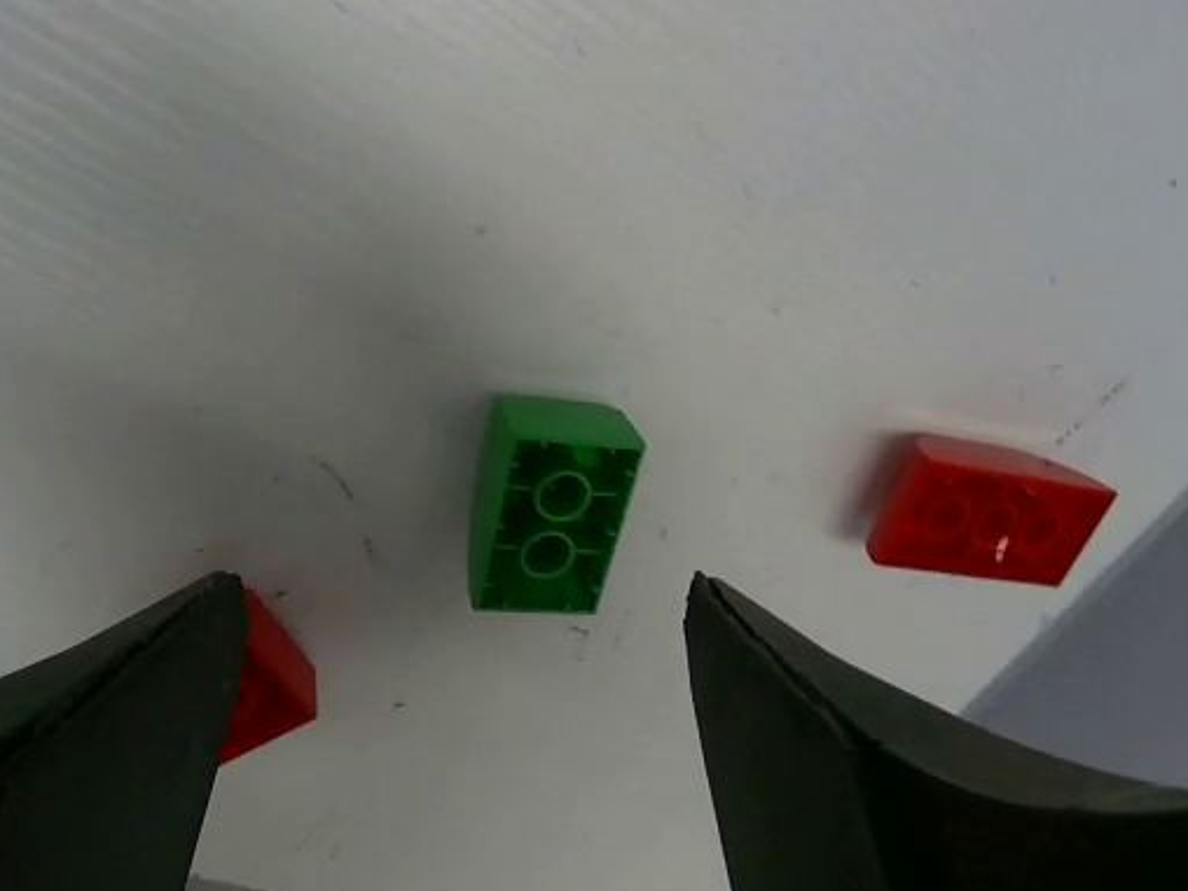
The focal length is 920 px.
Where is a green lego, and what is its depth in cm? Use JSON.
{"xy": [562, 459], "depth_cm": 20.6}
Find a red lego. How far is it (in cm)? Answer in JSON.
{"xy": [978, 510], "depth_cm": 23.8}
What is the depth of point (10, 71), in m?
0.164
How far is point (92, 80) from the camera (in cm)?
16.7
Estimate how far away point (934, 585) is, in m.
0.280
